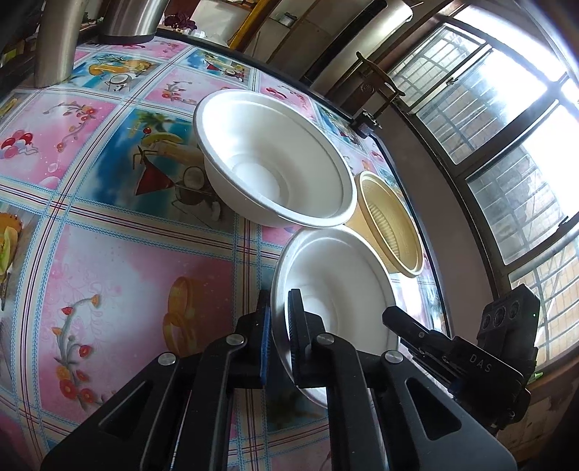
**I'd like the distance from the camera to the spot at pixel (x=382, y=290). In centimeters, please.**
17.4 cm from the camera.

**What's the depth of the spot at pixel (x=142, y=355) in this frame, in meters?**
About 0.095 m.

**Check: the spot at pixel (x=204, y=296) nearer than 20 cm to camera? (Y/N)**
Y

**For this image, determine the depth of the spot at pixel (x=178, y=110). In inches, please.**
Depth: 7.8 in.

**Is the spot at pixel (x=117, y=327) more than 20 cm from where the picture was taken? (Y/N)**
N

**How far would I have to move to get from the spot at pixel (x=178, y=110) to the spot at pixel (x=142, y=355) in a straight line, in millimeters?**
They're about 233 mm apart.

